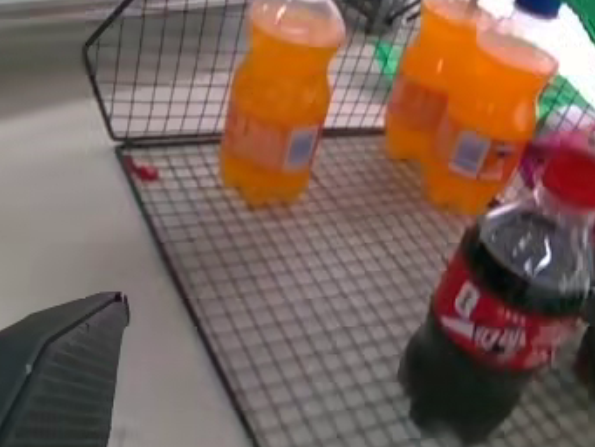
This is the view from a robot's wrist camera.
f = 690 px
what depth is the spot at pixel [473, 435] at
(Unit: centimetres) 33.4
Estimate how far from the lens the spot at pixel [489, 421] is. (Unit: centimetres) 33.5
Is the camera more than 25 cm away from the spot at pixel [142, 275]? Yes
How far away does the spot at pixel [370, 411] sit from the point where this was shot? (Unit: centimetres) 33.3
